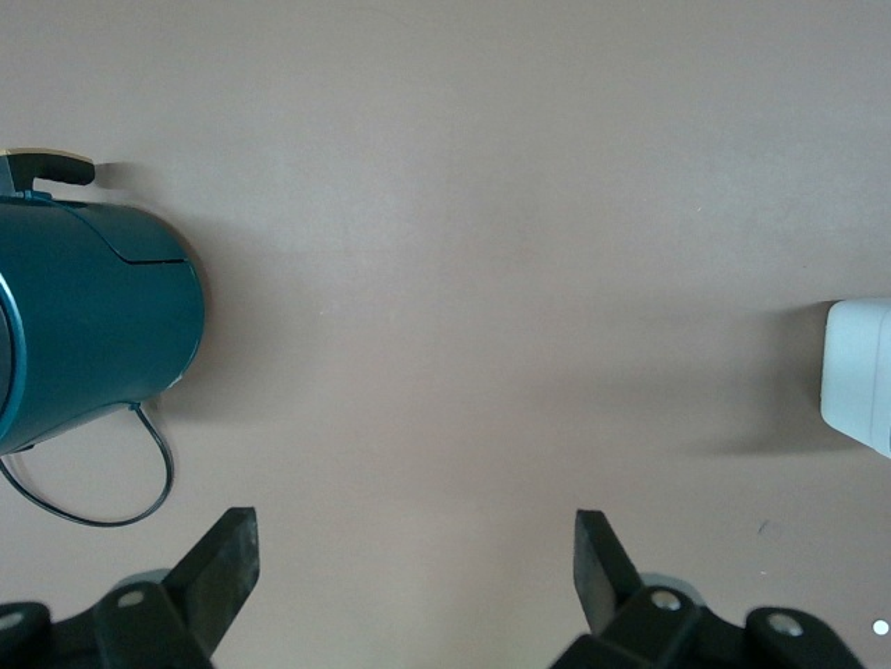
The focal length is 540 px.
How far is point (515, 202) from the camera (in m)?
0.59
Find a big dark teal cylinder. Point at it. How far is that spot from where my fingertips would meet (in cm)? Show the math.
Where the fingertips would meet: pixel (416, 544), depth ~ 16.4 cm
Big dark teal cylinder: pixel (100, 289), depth ~ 47.5 cm
Forward = object depth - fingertip depth = 47.5 - 16.4 = 31.1 cm
Right of the fingertips ~ -29.9 cm
Down from the fingertips ~ -10.8 cm
Total distance = sqrt(forward**2 + right**2 + down**2) = sqrt(31.1**2 + (-29.9)**2 + (-10.8)**2) = 44.5 cm
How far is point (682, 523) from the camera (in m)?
0.63
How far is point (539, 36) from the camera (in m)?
0.57
